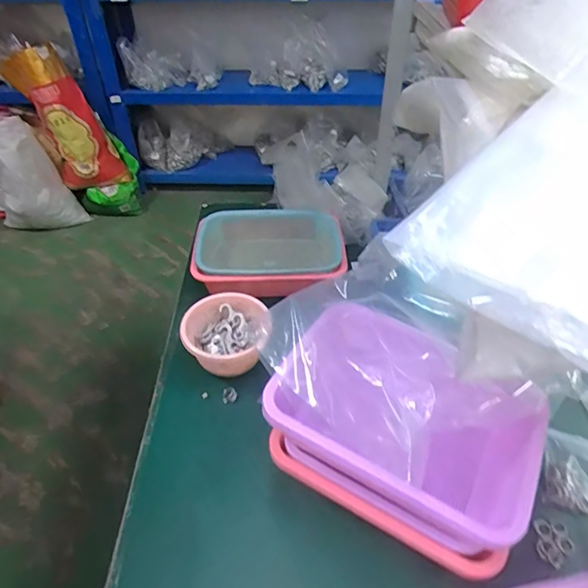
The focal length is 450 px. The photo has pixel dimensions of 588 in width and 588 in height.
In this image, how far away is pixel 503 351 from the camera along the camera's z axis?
0.275 m

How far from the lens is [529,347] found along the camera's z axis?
0.878ft

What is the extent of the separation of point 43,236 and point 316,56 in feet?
5.416

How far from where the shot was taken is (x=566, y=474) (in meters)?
0.648

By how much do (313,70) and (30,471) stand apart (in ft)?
6.824

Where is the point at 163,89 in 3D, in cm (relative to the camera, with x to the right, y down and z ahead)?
(-65.2, -102.3, 226.0)

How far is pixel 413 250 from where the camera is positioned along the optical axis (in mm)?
347

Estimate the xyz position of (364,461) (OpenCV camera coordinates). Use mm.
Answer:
(79, 190, 512)

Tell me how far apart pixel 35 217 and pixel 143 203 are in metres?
0.545

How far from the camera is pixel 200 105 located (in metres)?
2.360

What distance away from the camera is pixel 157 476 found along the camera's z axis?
0.668 metres

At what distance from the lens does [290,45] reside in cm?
217.9

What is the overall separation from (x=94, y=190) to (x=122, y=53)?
667 mm

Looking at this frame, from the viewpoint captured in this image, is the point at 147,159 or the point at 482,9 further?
the point at 147,159

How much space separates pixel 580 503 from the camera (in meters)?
0.626

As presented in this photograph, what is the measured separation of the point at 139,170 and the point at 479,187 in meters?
2.397

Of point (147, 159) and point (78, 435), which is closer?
point (78, 435)

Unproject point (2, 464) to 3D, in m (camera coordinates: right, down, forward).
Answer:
(-0.929, 0.545, 1.442)

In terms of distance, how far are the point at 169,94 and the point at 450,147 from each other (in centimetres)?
218.7

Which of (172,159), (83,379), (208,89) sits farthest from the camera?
(172,159)

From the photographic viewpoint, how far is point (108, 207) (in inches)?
95.07

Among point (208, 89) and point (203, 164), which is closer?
point (208, 89)

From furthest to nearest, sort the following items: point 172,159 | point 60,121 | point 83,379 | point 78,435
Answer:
point 172,159
point 60,121
point 83,379
point 78,435
